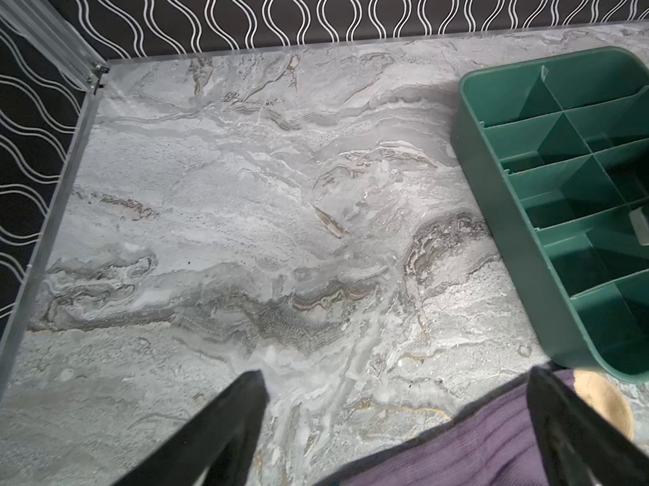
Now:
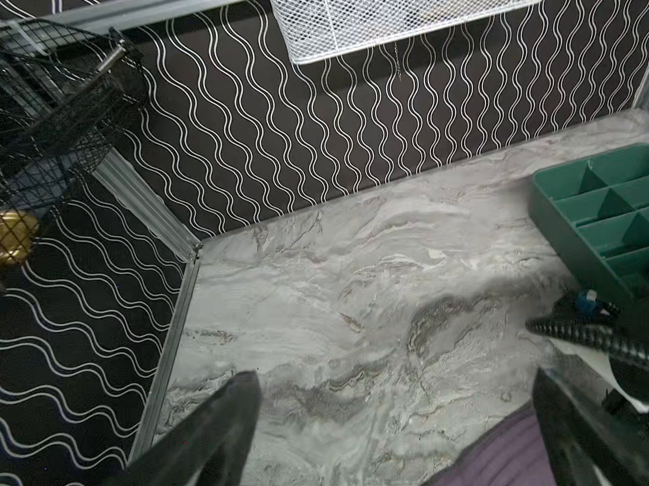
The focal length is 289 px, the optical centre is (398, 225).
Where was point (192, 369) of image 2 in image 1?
[87, 248]
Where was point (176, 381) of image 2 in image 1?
[60, 261]
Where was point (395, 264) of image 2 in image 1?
[398, 155]
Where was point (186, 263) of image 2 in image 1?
[84, 92]
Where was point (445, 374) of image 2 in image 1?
[451, 311]
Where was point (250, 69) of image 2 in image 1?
out of view
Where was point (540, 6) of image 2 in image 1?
out of view
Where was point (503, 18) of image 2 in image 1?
out of view
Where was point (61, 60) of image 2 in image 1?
out of view
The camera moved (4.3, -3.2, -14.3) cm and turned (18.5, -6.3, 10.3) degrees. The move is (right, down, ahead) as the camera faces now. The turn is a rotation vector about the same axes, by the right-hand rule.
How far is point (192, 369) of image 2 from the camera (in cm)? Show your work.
Match in image 1: (87, 248)
Lens distortion: small, but non-square pixels can throw off triangulation
Estimated depth ≈ 44.9 cm
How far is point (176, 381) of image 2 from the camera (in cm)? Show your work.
Match in image 1: (60, 261)
Lens distortion: small, but non-square pixels can throw off triangulation
Estimated depth ≈ 43.9 cm
